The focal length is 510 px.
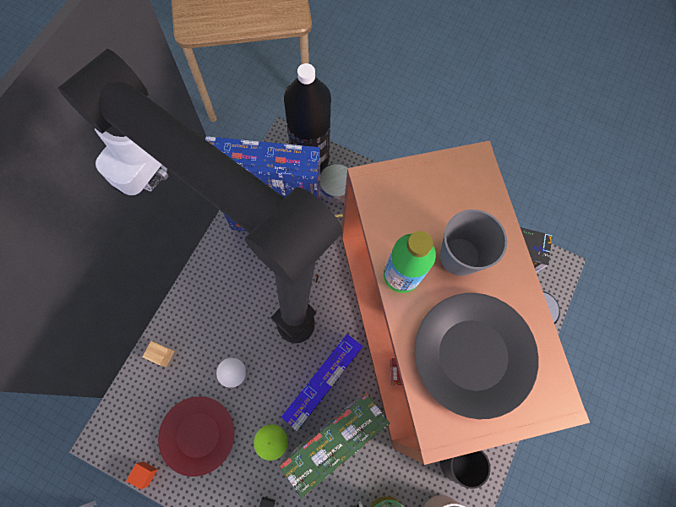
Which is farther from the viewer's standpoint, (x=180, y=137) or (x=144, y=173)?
(x=144, y=173)

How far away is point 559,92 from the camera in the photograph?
6.987ft

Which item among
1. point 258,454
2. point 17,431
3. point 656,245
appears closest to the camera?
point 258,454

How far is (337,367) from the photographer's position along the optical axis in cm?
98.6

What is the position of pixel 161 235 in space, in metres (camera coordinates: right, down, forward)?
(-0.544, -0.056, 1.575)

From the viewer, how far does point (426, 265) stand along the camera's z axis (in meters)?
0.648

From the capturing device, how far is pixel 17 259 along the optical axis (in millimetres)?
1024

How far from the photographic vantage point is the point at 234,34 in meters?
1.614

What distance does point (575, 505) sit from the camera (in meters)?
1.659

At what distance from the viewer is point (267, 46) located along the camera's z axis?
2153 mm

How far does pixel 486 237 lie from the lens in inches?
29.15

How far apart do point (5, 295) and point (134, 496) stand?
2.979ft

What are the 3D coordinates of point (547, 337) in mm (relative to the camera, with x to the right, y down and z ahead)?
(306, 122, 742)

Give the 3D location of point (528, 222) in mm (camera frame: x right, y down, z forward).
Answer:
(729, -118, 1951)

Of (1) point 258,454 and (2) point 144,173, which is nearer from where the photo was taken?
(2) point 144,173

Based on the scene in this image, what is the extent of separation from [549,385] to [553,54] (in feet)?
6.242

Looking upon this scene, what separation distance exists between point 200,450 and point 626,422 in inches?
58.25

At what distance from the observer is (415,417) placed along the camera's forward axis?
0.703m

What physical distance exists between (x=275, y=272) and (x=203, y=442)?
656 millimetres

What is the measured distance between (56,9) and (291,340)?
2016 millimetres

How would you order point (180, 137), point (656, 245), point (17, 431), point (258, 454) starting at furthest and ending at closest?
1. point (656, 245)
2. point (17, 431)
3. point (258, 454)
4. point (180, 137)

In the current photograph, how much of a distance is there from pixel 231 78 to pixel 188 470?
1618 mm

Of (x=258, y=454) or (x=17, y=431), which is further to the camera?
(x=17, y=431)
